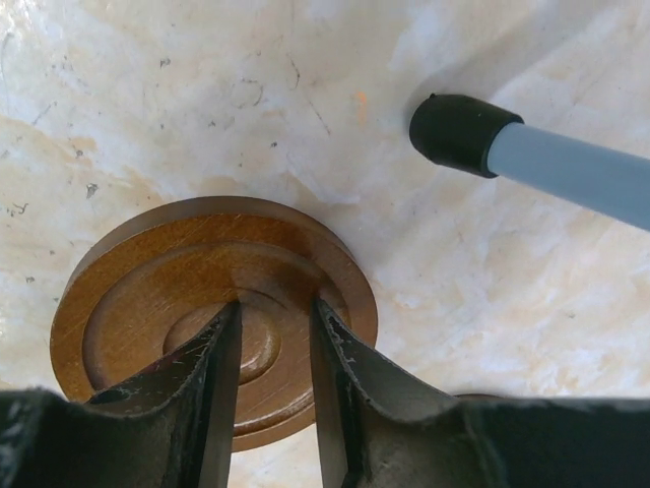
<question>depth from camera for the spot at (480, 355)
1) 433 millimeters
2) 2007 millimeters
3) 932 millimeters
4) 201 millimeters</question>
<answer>4) 201 millimeters</answer>
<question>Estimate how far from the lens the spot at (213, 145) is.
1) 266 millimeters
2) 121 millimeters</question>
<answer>2) 121 millimeters</answer>
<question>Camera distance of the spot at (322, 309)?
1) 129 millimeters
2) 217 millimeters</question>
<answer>1) 129 millimeters</answer>
